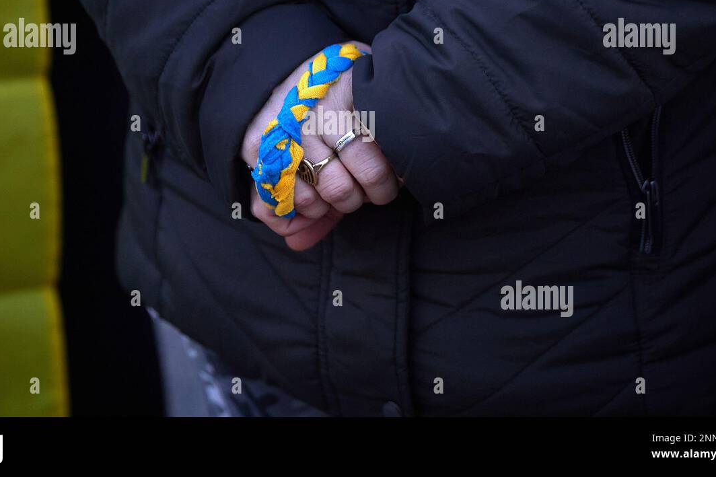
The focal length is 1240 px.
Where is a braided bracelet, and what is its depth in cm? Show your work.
Position in the image: (291, 128)
Edges: (262, 200), (334, 44)
Apparent size = √((334 - 262)² + (200 - 44)²) = 172 px
Actual size ≈ 10.3 cm
Distance from the camera = focal length × actual size / apparent size = 1240 × 10.3 / 172 = 74.3 cm
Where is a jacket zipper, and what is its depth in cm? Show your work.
Position in the image: (647, 183)
Edges: (649, 253), (654, 109)
Apparent size = √((654 - 649)² + (253 - 109)²) = 144 px
Actual size ≈ 8.9 cm
Distance from the camera = focal length × actual size / apparent size = 1240 × 8.9 / 144 = 76.6 cm
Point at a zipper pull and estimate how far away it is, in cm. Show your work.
Position in the image: (650, 214)
Edges: (647, 253), (653, 180)
Apparent size = √((653 - 647)² + (253 - 180)²) = 73 px
Actual size ≈ 4.5 cm
Distance from the camera = focal length × actual size / apparent size = 1240 × 4.5 / 73 = 76.4 cm
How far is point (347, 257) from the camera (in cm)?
81.6
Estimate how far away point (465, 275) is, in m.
0.804
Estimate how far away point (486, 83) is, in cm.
71.8
